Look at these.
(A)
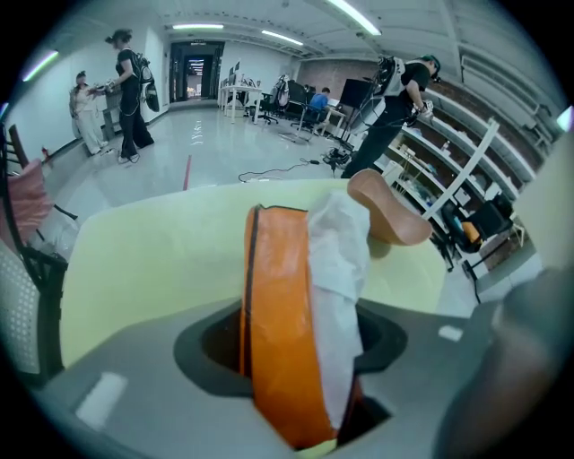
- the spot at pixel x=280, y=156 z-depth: 1.492 metres
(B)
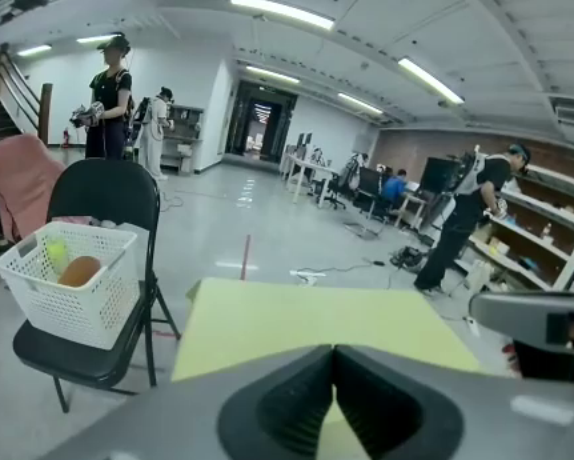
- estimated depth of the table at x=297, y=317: 0.608 metres
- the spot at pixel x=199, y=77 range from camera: 3.320 metres
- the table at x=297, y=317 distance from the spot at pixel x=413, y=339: 0.432 metres
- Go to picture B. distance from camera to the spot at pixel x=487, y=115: 2.335 metres
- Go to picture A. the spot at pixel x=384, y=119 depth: 0.842 metres
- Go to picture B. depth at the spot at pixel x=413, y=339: 0.565 metres
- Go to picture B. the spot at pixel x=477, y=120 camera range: 2.597 metres
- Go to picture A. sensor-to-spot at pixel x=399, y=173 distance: 1.856 metres
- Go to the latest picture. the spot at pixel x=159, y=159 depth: 3.012 metres
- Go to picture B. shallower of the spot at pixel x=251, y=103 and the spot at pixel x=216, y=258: the spot at pixel x=216, y=258
